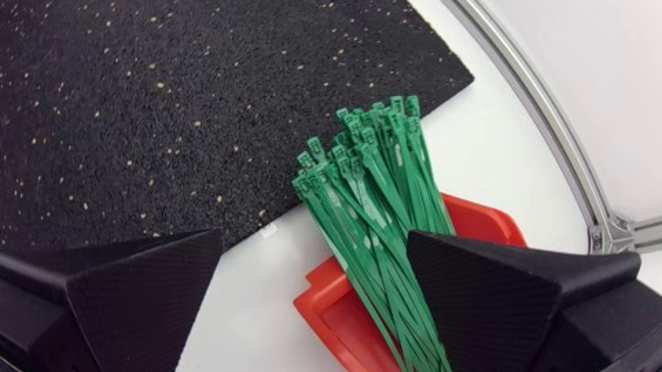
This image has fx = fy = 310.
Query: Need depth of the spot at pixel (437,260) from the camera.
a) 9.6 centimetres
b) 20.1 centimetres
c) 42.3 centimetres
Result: a
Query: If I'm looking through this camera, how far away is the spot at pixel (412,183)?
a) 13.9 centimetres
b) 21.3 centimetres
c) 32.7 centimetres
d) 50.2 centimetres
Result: b
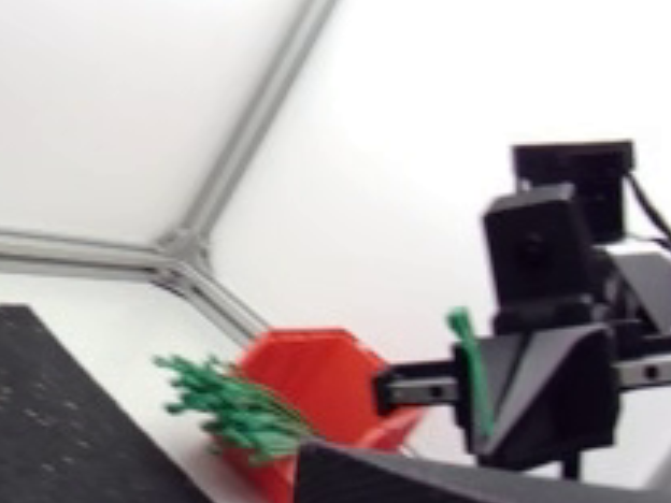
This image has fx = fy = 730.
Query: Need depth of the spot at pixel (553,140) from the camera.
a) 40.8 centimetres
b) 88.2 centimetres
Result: b
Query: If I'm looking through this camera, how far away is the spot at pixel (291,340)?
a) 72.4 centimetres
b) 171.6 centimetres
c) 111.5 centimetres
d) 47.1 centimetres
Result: a
